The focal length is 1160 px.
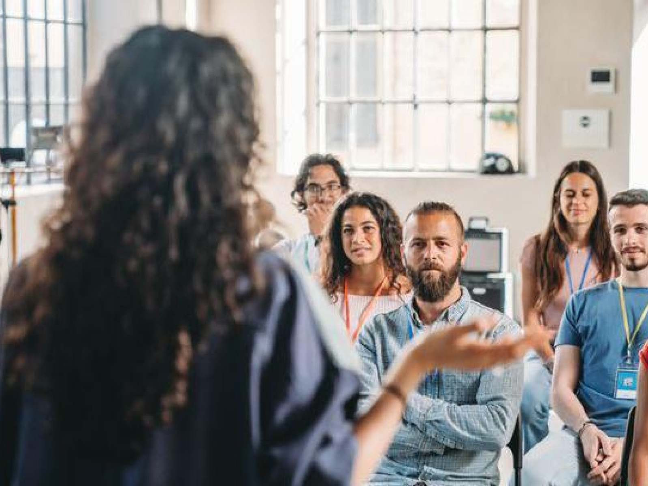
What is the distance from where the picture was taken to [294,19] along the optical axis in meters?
8.53

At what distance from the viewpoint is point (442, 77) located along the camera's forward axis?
8.37 metres

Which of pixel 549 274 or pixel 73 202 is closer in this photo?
pixel 73 202

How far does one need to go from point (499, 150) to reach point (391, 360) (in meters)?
5.25

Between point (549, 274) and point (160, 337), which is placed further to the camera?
point (549, 274)

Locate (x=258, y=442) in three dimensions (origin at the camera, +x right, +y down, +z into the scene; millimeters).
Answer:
(-74, 223, 1307)

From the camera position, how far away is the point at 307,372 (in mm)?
1315

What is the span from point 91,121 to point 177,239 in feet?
0.54

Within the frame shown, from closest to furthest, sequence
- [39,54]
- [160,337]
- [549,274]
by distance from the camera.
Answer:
[160,337], [549,274], [39,54]

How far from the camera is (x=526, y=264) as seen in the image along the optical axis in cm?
486

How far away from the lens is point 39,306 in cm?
132

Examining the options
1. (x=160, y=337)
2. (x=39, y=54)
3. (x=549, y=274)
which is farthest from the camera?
(x=39, y=54)

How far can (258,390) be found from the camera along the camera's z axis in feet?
4.26

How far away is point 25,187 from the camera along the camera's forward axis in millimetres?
7239

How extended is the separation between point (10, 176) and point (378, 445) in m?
5.48

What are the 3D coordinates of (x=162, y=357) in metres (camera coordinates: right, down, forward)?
(-0.17, 0.12, 1.27)

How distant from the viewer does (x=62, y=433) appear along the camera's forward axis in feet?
4.38

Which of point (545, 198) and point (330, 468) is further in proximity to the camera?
point (545, 198)

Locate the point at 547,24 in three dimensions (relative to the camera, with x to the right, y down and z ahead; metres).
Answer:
(1.50, -1.47, 7.80)

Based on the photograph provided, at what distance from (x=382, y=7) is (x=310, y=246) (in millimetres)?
3991

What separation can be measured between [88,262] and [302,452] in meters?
0.32

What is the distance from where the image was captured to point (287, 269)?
134cm

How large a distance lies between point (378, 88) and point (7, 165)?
300 cm
